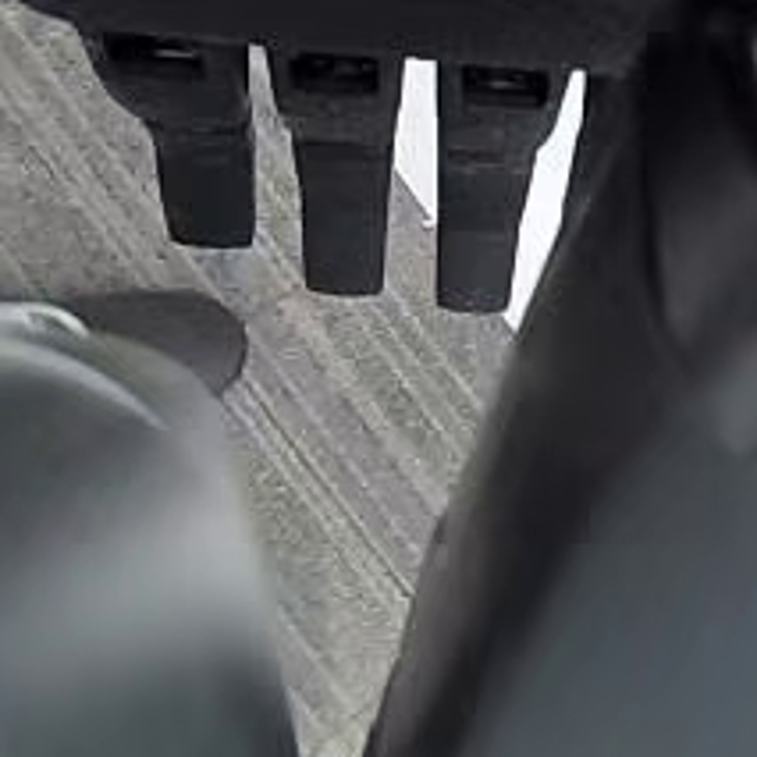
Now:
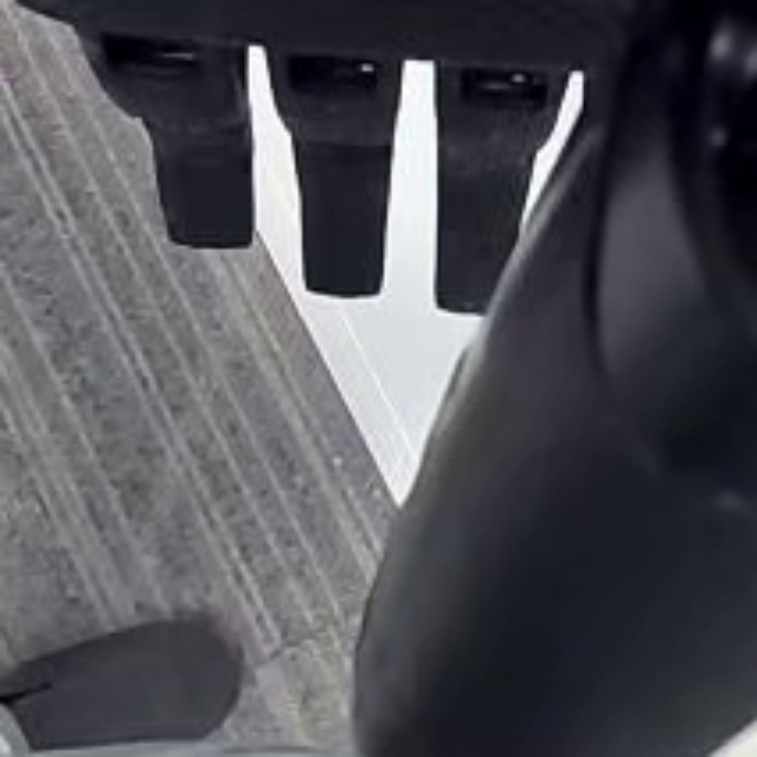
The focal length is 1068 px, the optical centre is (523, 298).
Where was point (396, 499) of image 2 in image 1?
hidden
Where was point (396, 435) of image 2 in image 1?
hidden
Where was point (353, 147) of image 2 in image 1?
on the gripper
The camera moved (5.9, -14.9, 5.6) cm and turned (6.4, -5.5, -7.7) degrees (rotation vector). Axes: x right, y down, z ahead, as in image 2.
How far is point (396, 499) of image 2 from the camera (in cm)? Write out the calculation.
Same point in image 1: hidden, so can't triangulate
Depth ≈ 63.2 cm
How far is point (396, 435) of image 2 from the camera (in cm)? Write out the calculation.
Same point in image 1: hidden, so can't triangulate
Depth ≈ 59.2 cm
